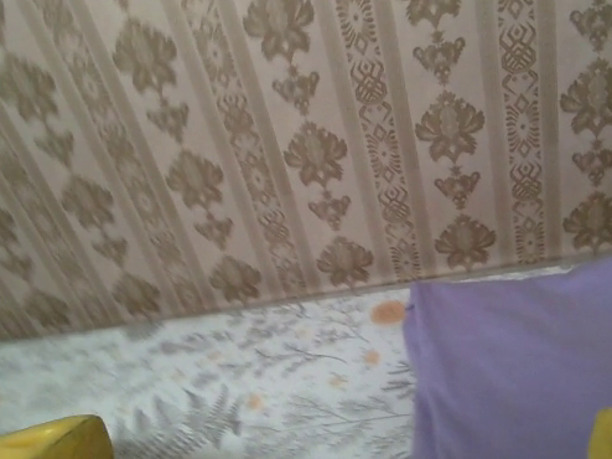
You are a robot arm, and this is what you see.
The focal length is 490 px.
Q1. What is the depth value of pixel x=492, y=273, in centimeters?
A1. roughly 53.0cm

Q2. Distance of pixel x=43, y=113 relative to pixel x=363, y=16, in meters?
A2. roughly 0.356m

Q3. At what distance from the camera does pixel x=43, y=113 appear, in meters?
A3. roughly 0.547m

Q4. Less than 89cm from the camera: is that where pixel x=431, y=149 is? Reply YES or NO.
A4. YES

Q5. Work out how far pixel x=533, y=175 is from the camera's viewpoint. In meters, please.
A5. roughly 0.490m

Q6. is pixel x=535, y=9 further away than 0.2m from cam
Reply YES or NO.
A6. YES

